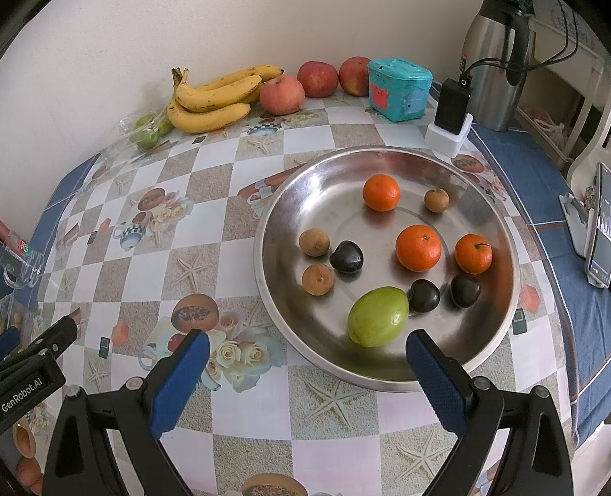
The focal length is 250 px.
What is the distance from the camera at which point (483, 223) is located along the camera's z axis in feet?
0.649

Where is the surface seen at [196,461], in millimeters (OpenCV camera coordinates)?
(-94, 179, 134)

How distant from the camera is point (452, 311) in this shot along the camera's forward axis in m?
0.178

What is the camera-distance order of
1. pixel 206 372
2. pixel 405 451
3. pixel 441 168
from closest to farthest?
pixel 405 451
pixel 206 372
pixel 441 168

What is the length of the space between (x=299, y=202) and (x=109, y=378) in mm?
284

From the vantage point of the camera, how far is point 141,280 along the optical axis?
0.770 feet

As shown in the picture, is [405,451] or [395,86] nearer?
[405,451]

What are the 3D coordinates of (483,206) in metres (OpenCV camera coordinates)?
(0.177, -0.045, 0.197)

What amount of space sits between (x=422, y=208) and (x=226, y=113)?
1.077 ft

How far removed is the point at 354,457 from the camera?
131 mm

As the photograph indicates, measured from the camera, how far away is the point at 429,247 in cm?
17.7

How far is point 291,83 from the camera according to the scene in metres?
0.320

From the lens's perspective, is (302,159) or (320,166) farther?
(302,159)

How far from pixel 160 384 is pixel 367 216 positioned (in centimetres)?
22.1

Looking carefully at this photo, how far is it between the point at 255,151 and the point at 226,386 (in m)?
0.281

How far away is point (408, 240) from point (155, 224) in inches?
11.46

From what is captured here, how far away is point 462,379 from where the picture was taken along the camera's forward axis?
0.208 feet

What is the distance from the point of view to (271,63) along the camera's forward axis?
1.273ft

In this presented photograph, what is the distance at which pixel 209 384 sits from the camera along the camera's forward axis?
0.172 metres

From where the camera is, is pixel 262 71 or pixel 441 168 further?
pixel 262 71

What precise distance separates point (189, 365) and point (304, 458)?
129 mm

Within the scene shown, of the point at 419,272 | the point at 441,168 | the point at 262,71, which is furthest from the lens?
the point at 262,71

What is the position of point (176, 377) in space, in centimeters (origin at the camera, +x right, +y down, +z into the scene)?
(-4.7, 4.6, 7.2)
